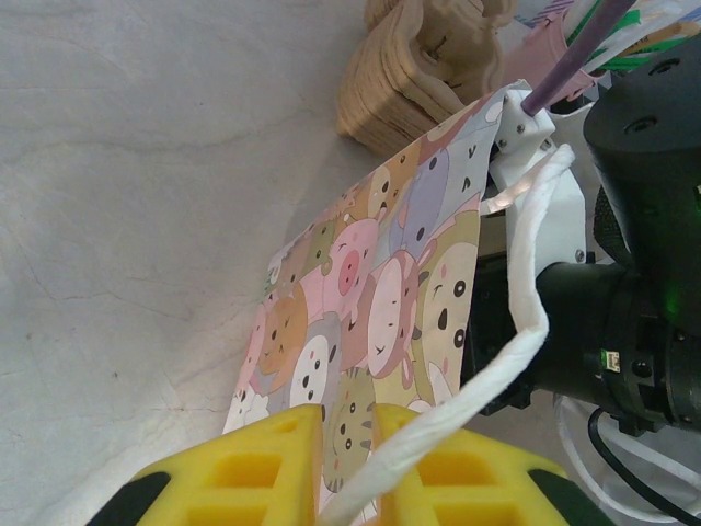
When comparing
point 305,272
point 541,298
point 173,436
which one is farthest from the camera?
point 173,436

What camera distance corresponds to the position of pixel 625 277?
15.1 centimetres

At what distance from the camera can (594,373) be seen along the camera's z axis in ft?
0.501

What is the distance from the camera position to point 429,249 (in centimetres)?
16.0

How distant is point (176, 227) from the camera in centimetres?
34.9

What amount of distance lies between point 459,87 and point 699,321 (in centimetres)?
32.2

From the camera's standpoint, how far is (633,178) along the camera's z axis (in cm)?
9.2

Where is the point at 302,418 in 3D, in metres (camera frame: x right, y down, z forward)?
(-0.008, 0.029, 0.081)

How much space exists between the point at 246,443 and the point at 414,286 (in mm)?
100

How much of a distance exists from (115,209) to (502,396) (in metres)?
0.300

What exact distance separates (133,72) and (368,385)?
0.335 meters

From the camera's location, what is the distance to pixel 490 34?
0.376 metres

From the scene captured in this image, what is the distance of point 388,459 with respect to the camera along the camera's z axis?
0.218ft

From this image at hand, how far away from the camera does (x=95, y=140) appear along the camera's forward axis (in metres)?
0.331

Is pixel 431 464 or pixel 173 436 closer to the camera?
pixel 431 464

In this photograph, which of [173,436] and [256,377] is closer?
[256,377]

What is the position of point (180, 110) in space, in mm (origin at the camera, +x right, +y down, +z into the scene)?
(-141, -133, 369)

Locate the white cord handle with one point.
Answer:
(529, 327)
